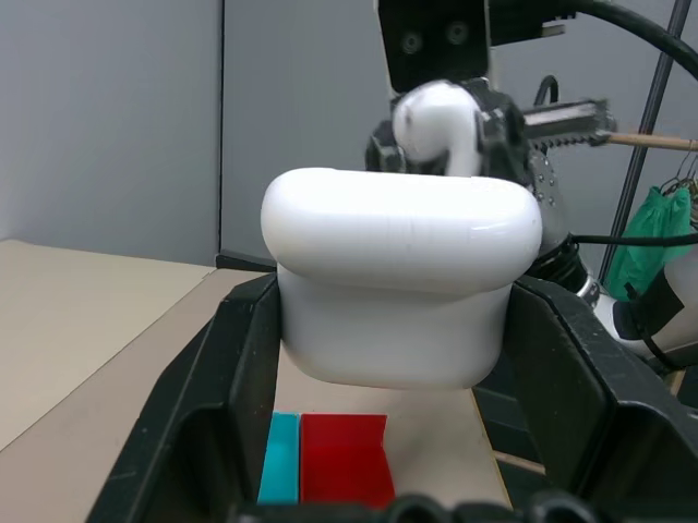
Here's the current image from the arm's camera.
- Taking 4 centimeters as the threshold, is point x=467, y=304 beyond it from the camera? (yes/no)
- yes
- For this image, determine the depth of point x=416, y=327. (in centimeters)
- Roughly 9.0 centimeters from the viewpoint.
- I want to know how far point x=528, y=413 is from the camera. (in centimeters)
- 7.9 centimeters or so.
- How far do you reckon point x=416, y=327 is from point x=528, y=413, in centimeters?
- 2.7 centimeters
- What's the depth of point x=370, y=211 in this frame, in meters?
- 0.077 meters from the camera.
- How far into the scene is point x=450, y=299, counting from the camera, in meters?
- It's 0.087 meters away.
